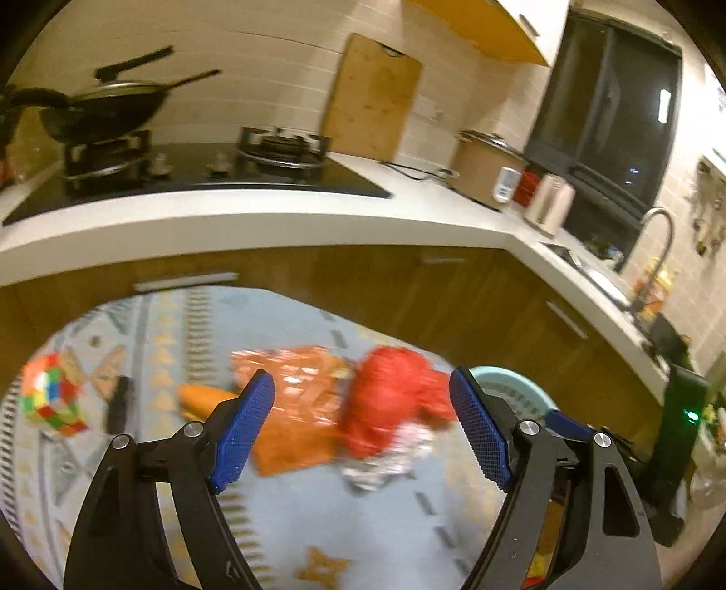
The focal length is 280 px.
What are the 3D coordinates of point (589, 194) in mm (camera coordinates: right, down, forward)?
(1015, -472, 874)

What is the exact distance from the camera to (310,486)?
0.624 ft

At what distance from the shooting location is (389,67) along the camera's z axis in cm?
72.0

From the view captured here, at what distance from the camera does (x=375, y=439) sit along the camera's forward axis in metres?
0.193

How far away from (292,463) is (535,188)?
133.4 cm

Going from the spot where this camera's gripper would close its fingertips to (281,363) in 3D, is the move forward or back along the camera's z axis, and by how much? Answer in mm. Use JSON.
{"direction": "forward", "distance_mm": 98}

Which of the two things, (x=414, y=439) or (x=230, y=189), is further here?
(x=230, y=189)

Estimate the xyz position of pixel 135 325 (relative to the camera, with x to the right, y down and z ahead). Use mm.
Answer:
(-265, 30, 246)

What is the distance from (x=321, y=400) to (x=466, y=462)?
16.4 cm

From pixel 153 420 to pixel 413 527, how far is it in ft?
0.809

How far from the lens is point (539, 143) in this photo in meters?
1.024

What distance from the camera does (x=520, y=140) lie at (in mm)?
1016

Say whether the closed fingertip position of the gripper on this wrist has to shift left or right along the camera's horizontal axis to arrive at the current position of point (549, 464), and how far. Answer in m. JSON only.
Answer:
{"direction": "right", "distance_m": 0.052}

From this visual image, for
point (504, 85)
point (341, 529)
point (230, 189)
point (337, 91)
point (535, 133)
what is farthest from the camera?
point (535, 133)

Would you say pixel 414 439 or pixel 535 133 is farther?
pixel 535 133

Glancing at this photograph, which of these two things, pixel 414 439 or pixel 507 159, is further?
pixel 507 159

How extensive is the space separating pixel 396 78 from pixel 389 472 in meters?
1.095

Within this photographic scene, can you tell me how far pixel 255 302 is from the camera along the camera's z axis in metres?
0.333

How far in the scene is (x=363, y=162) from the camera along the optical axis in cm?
82.4

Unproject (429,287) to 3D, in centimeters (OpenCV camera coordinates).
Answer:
(15.8, -3.1, 64.9)

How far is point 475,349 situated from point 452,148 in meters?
0.911

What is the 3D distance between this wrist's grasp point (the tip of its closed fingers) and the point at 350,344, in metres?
0.195

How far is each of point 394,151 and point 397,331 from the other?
704mm

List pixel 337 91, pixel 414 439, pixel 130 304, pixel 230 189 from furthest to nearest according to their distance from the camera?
pixel 337 91 → pixel 230 189 → pixel 130 304 → pixel 414 439

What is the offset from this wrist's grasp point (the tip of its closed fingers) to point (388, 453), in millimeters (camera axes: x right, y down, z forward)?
(21, 90, 72)

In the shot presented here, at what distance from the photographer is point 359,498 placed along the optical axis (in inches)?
7.54

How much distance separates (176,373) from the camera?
0.743ft
